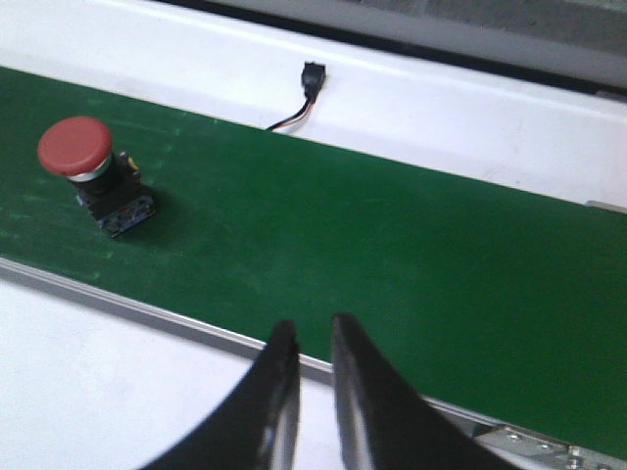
Is it the surface at (579, 243) or the surface at (175, 117) that's farther from the camera? -> the surface at (175, 117)
Could you check if the surface at (478, 147) is closer to the camera than 60 centimetres? (Y/N) -> Y
Between the surface at (423, 422) and the surface at (70, 282), which is further from where the shot was taken? -> the surface at (70, 282)
